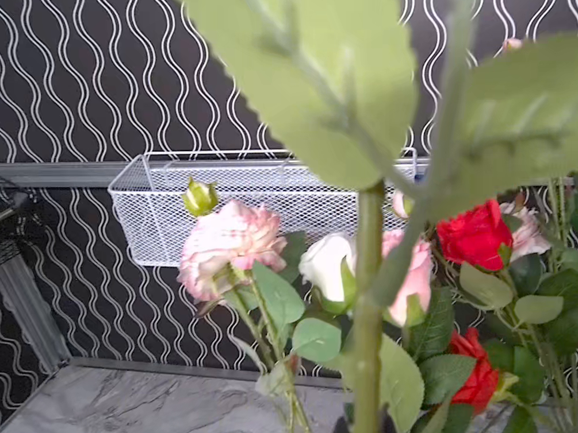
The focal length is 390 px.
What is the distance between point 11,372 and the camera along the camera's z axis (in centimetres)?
87.5

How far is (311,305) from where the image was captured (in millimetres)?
271

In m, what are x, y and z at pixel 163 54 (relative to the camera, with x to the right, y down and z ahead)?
(-0.171, -0.217, 0.600)

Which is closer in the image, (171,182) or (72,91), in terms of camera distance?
(171,182)

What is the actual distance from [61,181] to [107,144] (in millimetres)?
89

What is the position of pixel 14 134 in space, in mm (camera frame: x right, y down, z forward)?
(-436, -126, 733)

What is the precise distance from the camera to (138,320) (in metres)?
0.85

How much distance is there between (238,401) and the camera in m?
0.72

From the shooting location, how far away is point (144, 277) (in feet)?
2.62

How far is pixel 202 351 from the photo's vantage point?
831mm

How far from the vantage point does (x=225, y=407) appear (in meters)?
0.72

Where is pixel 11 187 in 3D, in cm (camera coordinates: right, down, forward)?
(-43.8, -4.4, 73.0)

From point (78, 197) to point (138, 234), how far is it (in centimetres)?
26.6

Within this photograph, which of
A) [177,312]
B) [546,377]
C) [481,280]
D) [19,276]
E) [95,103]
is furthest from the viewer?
[19,276]

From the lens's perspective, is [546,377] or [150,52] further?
[150,52]

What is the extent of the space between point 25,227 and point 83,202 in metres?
0.14

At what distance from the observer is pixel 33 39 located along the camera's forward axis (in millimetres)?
652

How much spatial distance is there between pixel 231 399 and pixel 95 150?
46.3 centimetres

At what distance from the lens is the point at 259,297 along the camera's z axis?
274 mm

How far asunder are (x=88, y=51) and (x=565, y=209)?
2.184ft

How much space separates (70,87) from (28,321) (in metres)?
0.48

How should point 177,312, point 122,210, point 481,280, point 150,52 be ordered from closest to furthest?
point 481,280, point 122,210, point 150,52, point 177,312

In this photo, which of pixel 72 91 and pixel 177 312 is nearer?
pixel 72 91
